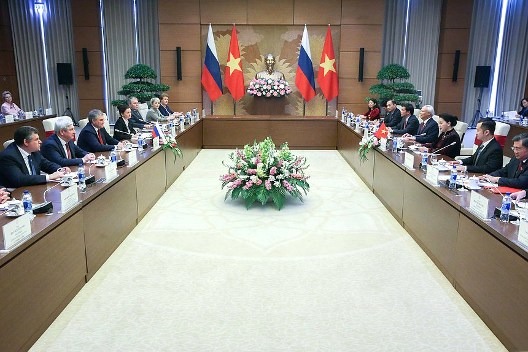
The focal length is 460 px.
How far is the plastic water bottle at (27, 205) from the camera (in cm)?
277.9
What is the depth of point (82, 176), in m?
3.380
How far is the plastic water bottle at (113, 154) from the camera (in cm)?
409.4
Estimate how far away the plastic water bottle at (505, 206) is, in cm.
275.2
